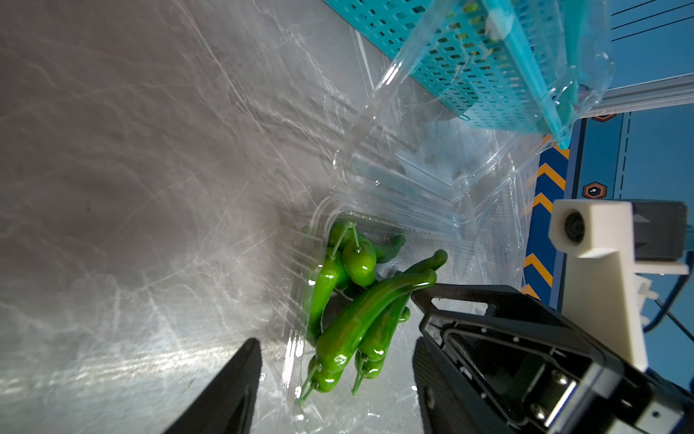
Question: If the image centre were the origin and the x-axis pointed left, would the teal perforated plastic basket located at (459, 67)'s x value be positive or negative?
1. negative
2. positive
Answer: 1

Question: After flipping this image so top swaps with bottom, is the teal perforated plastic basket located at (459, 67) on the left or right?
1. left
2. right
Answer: 2

